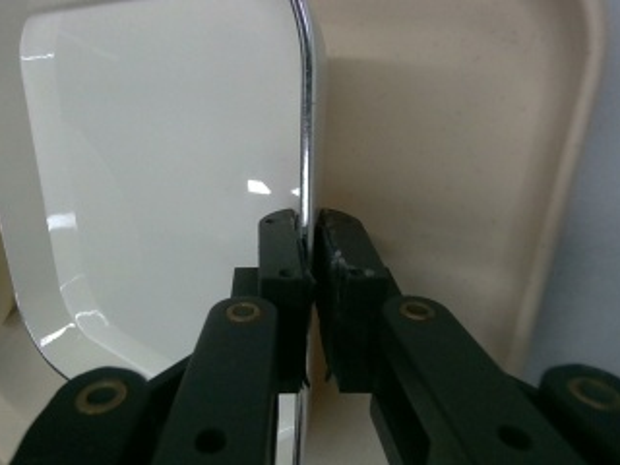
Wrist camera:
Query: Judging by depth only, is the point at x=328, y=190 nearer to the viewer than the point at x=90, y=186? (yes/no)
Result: Yes
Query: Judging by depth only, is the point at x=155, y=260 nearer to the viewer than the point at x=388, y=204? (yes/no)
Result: No
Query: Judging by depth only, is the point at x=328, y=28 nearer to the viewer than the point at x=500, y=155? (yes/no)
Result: No
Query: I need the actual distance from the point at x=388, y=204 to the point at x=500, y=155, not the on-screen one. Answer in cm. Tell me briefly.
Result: Just about 3.0 cm.
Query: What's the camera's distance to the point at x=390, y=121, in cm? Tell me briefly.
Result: About 11.6 cm from the camera.
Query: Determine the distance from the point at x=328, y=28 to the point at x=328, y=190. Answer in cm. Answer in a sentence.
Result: It's about 4.8 cm.
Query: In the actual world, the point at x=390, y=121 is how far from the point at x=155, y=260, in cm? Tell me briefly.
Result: Roughly 9.5 cm in a straight line.
